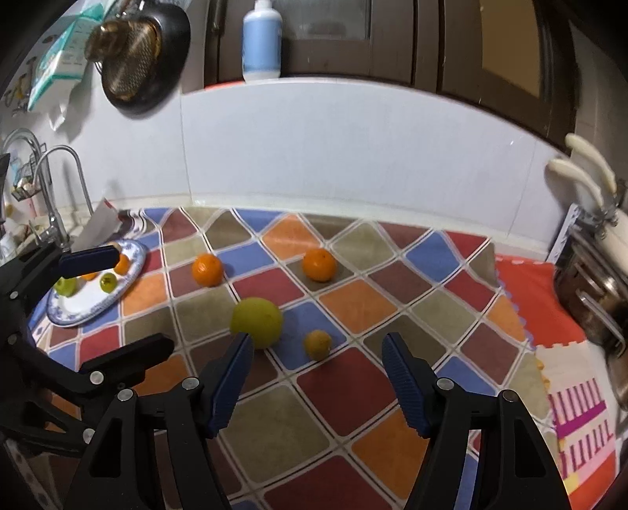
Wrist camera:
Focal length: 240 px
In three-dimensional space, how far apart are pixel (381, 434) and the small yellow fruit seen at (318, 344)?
9.7 cm
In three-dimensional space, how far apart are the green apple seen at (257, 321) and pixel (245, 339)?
10.3 cm
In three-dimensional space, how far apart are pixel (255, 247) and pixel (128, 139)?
36.7 cm
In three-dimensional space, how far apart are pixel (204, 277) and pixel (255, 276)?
6.7 cm
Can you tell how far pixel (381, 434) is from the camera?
15.8 cm
